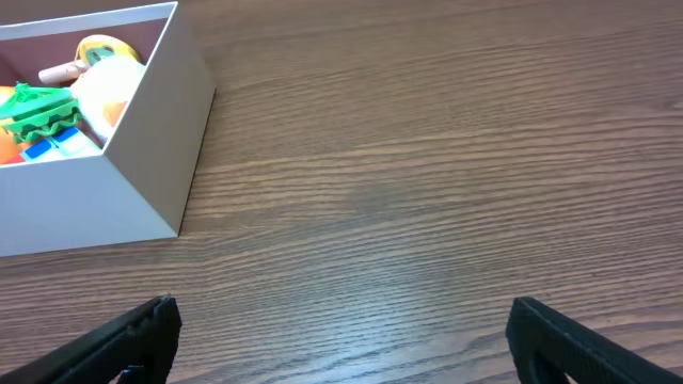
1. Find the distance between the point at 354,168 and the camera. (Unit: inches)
About 11.2 inches
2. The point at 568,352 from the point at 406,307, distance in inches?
About 5.7 inches
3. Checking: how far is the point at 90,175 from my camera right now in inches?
About 7.9 inches
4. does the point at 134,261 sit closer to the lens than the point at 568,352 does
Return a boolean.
False
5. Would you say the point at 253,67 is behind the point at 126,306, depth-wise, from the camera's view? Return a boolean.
True
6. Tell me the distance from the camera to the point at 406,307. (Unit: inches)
About 8.3 inches
